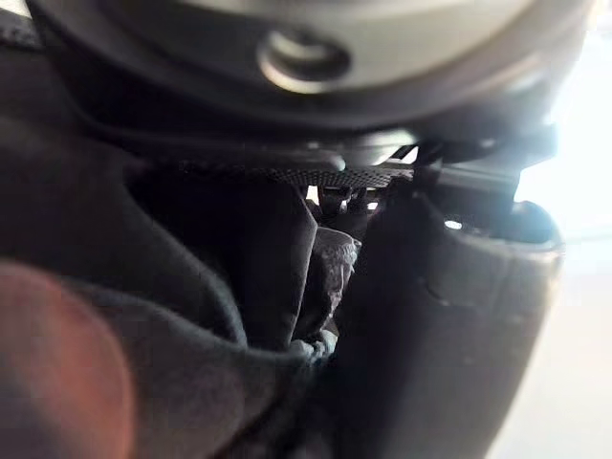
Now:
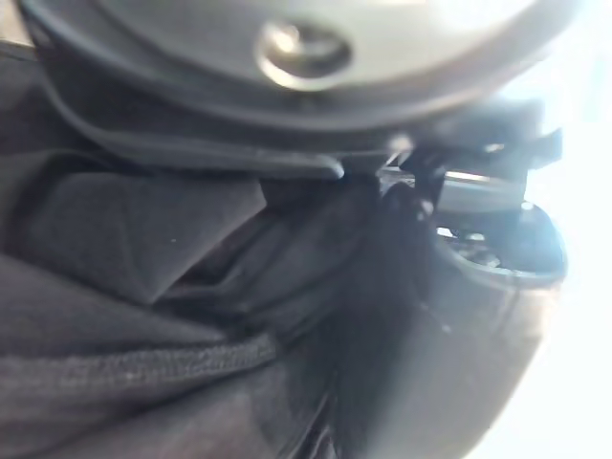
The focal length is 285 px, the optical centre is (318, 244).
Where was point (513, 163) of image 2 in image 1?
moved
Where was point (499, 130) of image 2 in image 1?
moved
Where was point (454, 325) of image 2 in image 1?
moved
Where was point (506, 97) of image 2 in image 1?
moved
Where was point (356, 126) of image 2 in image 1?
moved
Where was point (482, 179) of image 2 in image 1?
moved
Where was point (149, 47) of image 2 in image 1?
moved
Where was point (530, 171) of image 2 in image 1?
moved
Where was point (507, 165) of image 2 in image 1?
moved
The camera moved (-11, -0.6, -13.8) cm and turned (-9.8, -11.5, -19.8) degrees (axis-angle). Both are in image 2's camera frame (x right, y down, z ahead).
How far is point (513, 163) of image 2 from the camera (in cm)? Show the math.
Same point in image 1: it moved, so can't triangulate
Depth ~ 4.4 cm
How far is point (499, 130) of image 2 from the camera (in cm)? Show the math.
Same point in image 1: it moved, so can't triangulate
Depth ~ 4.5 cm
